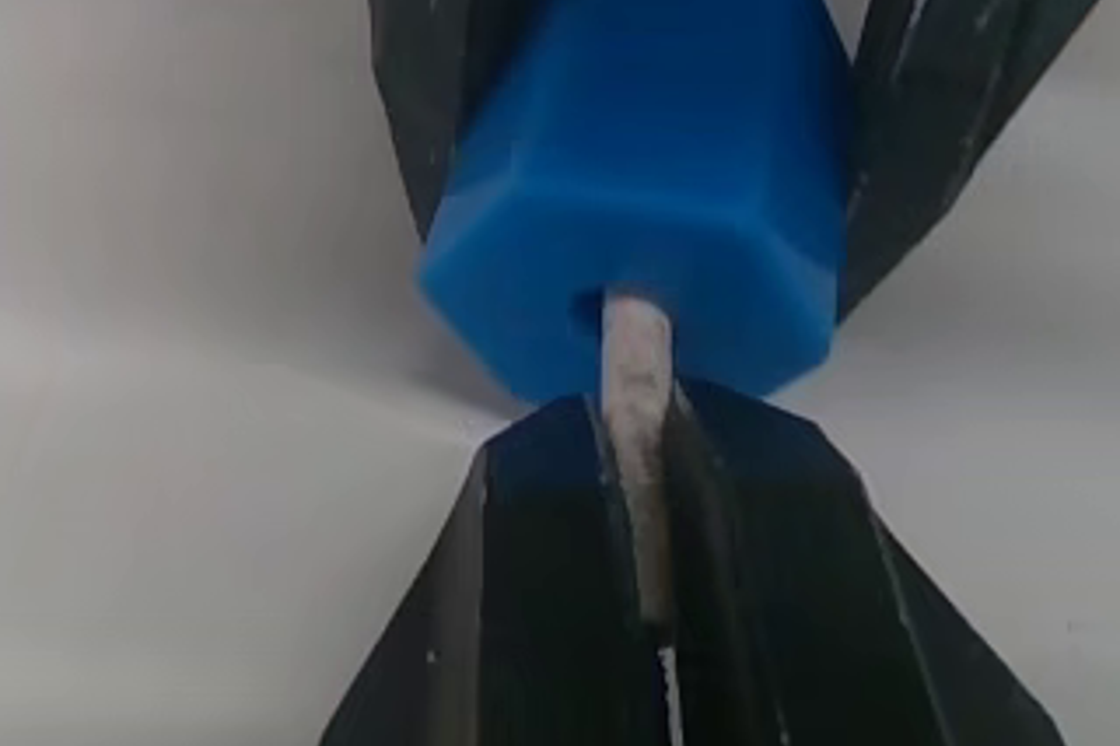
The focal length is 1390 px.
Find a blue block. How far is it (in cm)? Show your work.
Position in the image: (656, 148)
Opposite edges: (459, 153), (843, 176)
Apparent size = sqrt((843 - 459)^2 + (176 - 153)^2) = 385 px
True size ≈ 3.0 cm
Depth = focal length * true size / apparent size = 1390 * 3.0 / 385 = 10.8 cm
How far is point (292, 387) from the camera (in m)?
0.12
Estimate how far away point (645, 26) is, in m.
0.11
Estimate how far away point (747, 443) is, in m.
0.08
